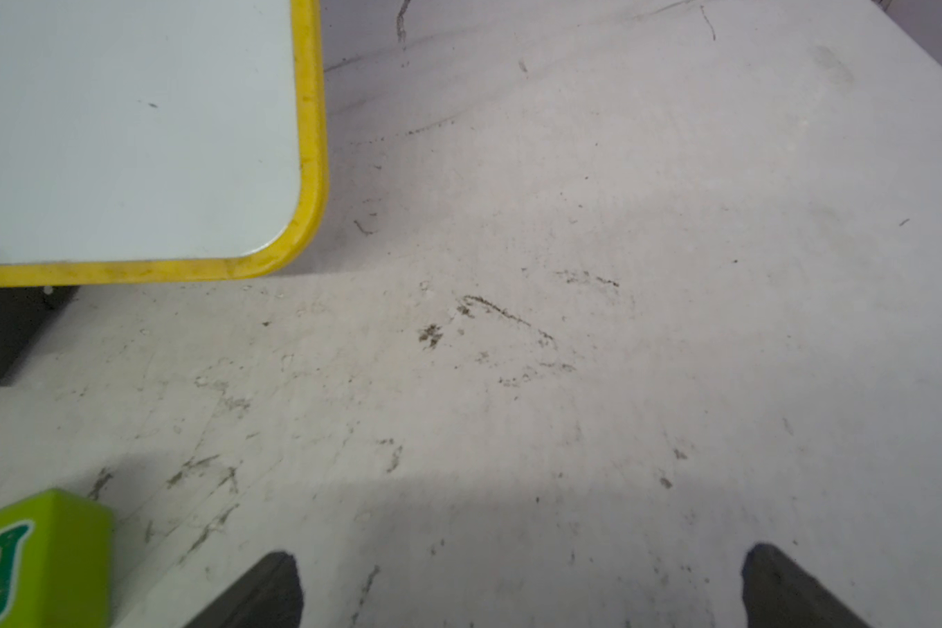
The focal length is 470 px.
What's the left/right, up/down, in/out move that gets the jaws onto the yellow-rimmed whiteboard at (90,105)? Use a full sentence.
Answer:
Getting the fingertips onto the yellow-rimmed whiteboard requires moving 0.115 m left, 0.078 m up and 0.071 m forward.
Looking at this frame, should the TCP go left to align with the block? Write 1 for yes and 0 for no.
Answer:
1
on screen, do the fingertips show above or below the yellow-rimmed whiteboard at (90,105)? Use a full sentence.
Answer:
In the shot, the fingertips are below the yellow-rimmed whiteboard at (90,105).
